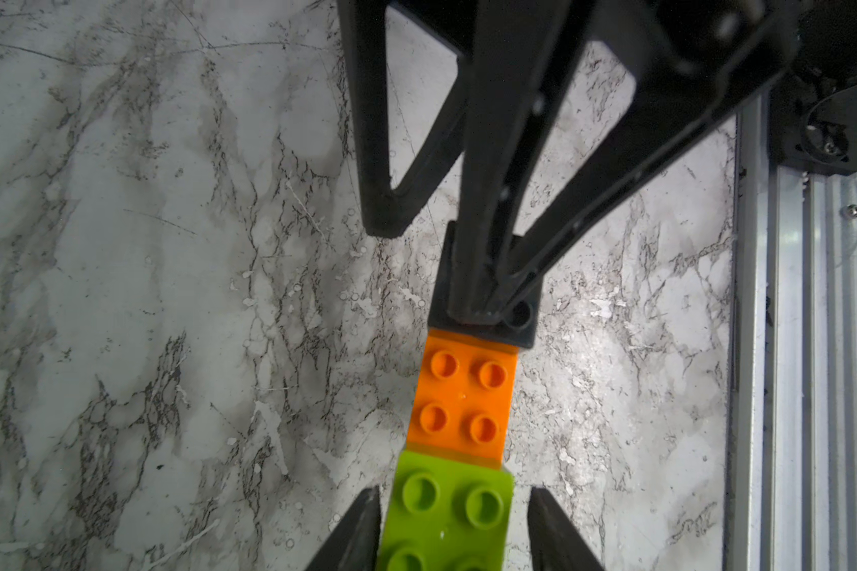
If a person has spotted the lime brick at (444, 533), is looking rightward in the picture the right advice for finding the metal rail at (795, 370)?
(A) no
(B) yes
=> (B)
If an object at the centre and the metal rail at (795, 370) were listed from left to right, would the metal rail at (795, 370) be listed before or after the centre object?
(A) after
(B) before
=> (A)
